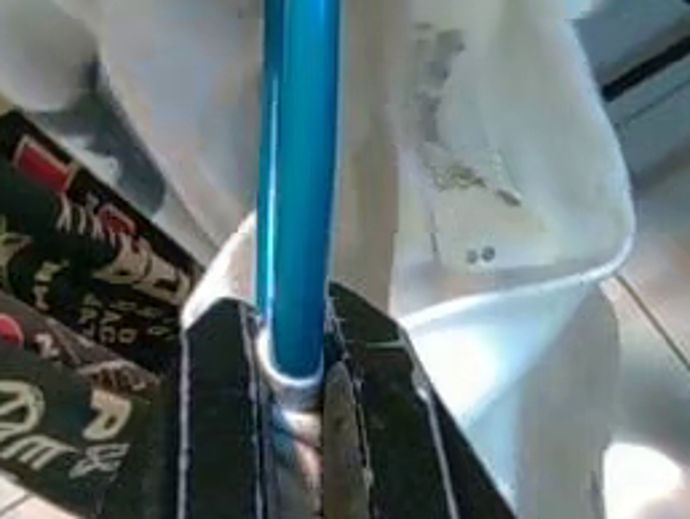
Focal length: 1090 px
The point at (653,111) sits 99.5cm from the camera.
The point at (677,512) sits 88.9cm from the camera.
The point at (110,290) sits 63.2cm from the camera.
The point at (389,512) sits 7.6cm from the camera.
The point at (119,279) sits 63.3cm from the camera.
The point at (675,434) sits 90.9cm from the camera.
